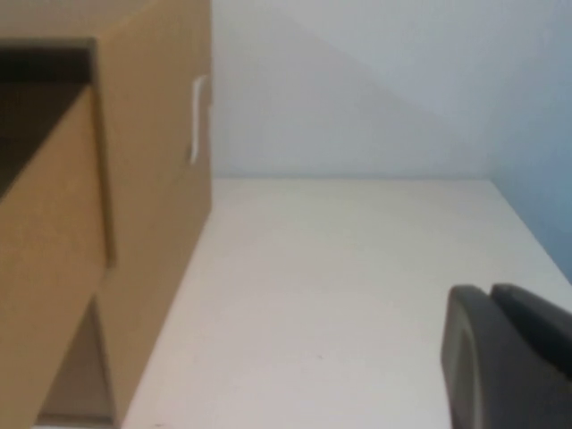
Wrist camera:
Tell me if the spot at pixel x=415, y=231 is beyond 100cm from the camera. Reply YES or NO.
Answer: NO
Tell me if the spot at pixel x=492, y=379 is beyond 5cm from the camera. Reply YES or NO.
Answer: YES
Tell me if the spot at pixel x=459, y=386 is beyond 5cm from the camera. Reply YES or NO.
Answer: YES
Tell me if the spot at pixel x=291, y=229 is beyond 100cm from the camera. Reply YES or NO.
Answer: NO
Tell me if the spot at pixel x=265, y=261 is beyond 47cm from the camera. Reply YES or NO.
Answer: YES
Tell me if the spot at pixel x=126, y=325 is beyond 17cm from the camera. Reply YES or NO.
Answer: YES
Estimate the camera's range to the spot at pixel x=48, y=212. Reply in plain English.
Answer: 25.8cm from the camera.
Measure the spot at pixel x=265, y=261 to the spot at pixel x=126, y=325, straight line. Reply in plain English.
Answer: 23.8cm or so.
